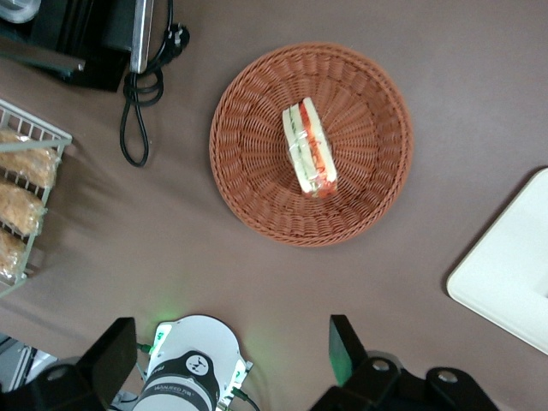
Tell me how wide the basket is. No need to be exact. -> I'd say 29 centimeters.
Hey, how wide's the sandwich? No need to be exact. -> Something like 5 centimeters.
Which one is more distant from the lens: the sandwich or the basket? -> Probably the basket.
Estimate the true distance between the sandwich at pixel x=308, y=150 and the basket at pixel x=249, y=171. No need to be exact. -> Best guess: 13 centimeters.
